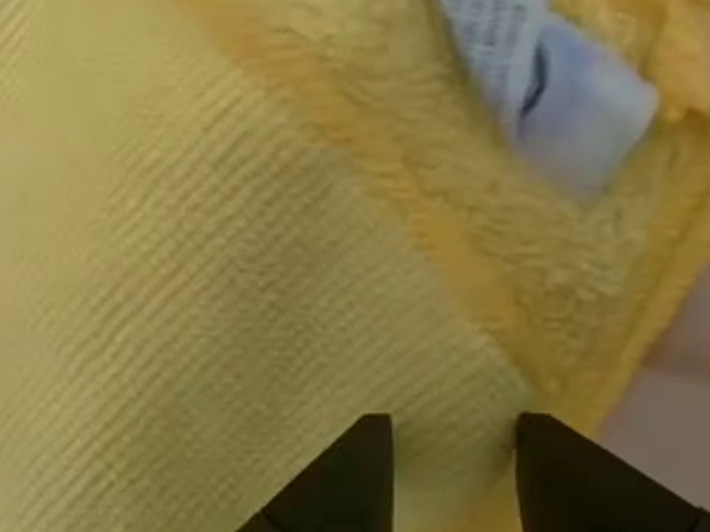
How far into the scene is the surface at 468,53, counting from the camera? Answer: 10.1 cm
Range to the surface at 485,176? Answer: 10.7 cm
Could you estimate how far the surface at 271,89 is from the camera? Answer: 10.3 cm
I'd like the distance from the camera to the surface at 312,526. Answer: 6.9 cm
